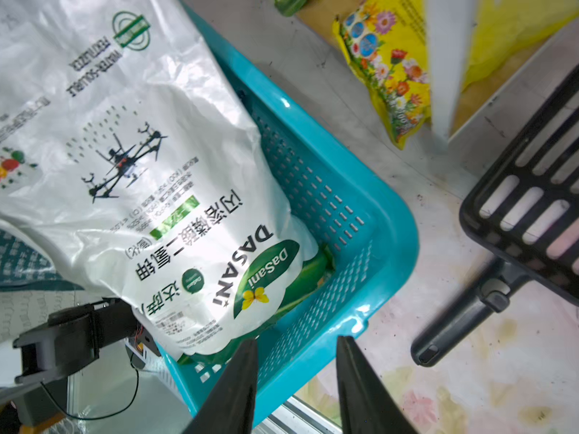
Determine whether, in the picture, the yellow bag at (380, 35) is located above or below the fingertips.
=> Above
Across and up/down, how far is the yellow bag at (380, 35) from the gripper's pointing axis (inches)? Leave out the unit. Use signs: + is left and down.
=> [-2.4, -4.6]
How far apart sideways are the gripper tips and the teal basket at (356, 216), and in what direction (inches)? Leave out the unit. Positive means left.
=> -2.4
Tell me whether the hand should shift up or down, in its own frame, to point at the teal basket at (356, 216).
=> down
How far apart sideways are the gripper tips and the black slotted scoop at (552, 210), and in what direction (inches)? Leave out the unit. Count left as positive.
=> -7.3
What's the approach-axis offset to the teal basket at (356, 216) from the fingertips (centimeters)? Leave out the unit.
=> 15.7
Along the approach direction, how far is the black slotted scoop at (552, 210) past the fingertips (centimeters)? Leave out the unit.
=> 9.6
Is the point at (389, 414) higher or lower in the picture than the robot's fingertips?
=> Lower
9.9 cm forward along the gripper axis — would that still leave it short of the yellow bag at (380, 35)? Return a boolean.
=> True
